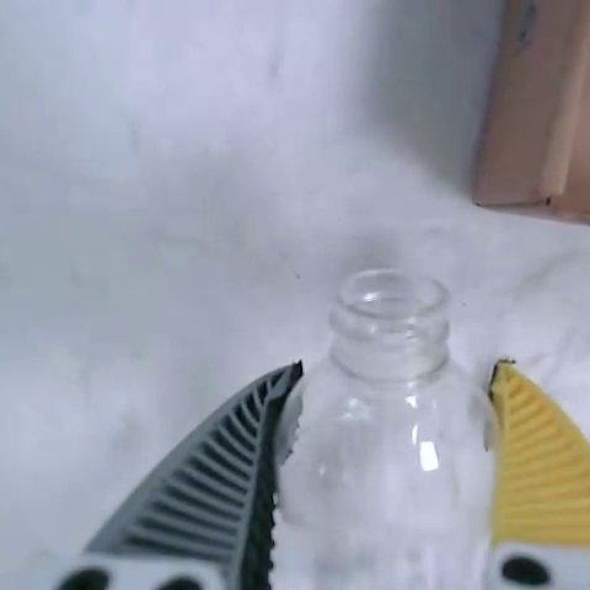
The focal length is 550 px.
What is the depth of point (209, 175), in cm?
15.1
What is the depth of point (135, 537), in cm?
8.0
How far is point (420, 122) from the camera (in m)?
0.15
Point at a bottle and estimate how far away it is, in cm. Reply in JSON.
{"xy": [385, 454], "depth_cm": 10.8}
